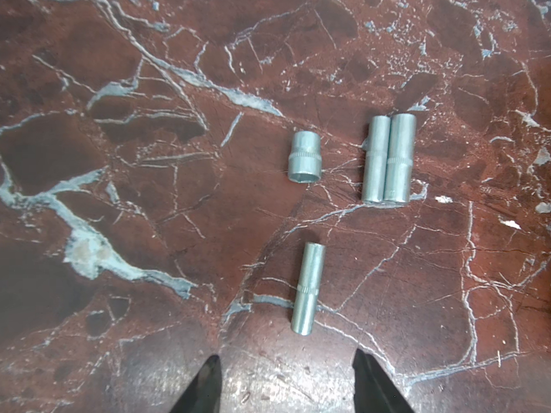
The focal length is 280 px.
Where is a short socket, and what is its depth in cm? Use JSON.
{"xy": [305, 153], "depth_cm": 14.7}
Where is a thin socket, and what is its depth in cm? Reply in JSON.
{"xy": [308, 287], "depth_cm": 15.0}
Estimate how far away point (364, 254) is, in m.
0.166
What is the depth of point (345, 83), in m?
0.170
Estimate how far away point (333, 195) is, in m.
0.165
